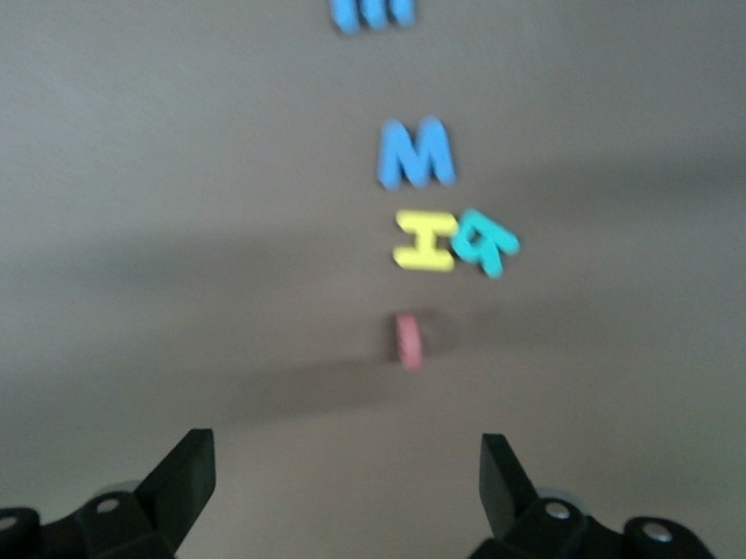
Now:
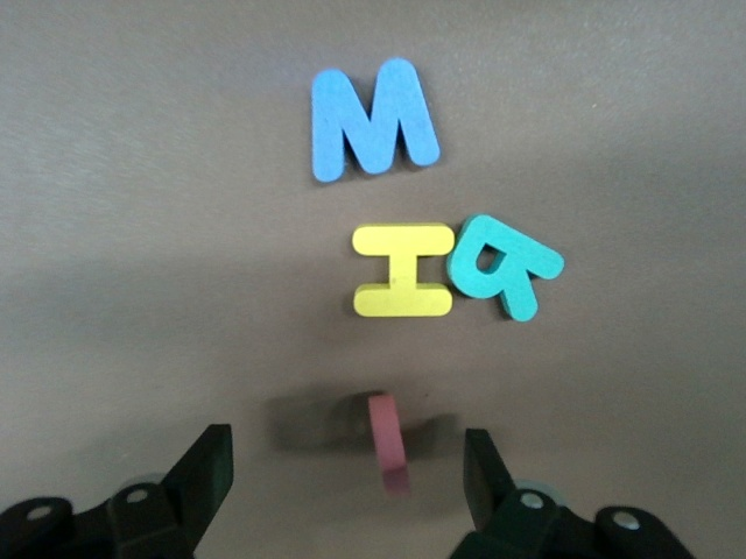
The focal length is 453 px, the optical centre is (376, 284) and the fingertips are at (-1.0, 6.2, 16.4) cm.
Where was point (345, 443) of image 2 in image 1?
[380, 343]
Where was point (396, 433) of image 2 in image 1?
[416, 339]
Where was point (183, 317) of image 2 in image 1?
[286, 262]
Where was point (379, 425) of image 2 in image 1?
[404, 335]
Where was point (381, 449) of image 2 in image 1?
[405, 348]
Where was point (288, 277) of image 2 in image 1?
[356, 241]
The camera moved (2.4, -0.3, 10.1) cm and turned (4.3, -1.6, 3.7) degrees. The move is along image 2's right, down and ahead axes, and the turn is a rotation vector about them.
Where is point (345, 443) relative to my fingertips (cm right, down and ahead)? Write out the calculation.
In image 1: (380, 343)
Lens distortion: small
Without the rotation = (380, 343) rotated by (-4.3, 1.6, -3.7) degrees = (398, 377)
Parallax in y = 377 - 443 = -66 px
Pixels from centre = 377 - 284 = 93 px
Depth = (focal length * move down - pixels from centre * move ahead) / parallax = (453 * (-0.3) - 93 * 10.1) / (-66) = (-135.9 - 939.3) / (-66) = -1075.2 / (-66) = 16.3 cm
Right of the camera = (x - centre x) * depth / focal length = (345 - 376) * 16.3 / 453 = -1.1 cm
Down from the camera = (y - centre y) * depth / focal length = (443 - 284) * 16.3 / 453 = 5.7 cm
From the fingertips = (right, down, depth) - fingertips = (-1.1, 5.7, 16.3) - (-1.0, 6.2, 16.4) = (-0.1, -0.5, -0.1) cm
Would closing now pinch that exact spot? yes
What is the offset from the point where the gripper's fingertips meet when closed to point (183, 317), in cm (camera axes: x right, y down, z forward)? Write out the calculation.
In image 1: (286, 262)
Lens distortion: small
Without the rotation = (286, 262) rotated by (-4.3, 1.6, -3.7) degrees = (299, 301)
Parallax in x = 299 - 183 = 116 px
Pixels from centre = 299 - 376 = -77 px
Depth = (focal length * move right - pixels from centre * move ahead) / parallax = (453 * 2.4 - (-77) * 10.1) / 116 = (1087.2 - (-777.7)) / 116 = 1864.9 / 116 = 16.1 cm
Right of the camera = (x - centre x) * depth / focal length = (183 - 376) * 16.1 / 453 = -6.9 cm
Down from the camera = (y - centre y) * depth / focal length = (317 - 284) * 16.1 / 453 = 1.2 cm
From the fingertips = (right, down, depth) - fingertips = (-6.9, 1.2, 16.1) - (-1.0, 6.2, 16.4) = (-5.9, -5.0, -0.3) cm
Would closing now pinch that exact spot? no
